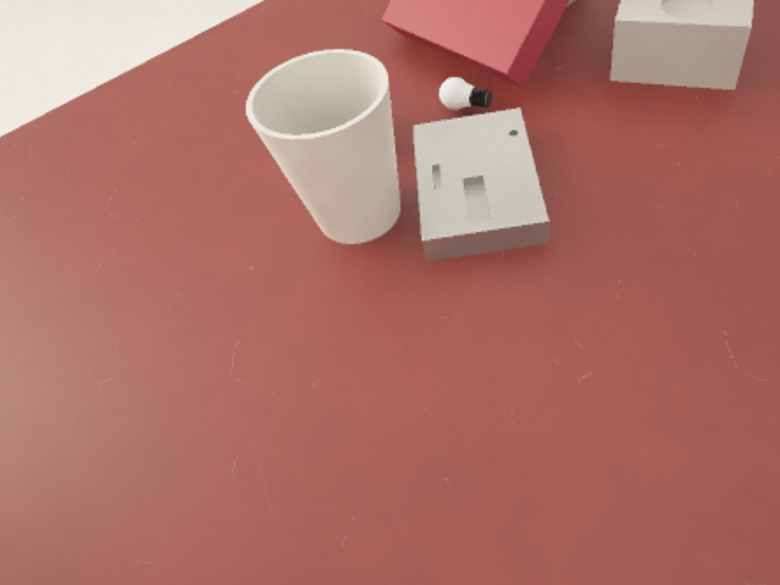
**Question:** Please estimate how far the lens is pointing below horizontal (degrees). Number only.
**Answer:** 51

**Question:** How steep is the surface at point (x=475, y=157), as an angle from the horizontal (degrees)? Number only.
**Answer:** 0

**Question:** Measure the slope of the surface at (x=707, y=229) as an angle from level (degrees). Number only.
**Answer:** 0

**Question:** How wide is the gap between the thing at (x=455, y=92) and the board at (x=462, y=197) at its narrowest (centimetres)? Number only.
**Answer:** 2

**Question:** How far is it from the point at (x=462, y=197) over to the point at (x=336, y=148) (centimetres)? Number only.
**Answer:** 8

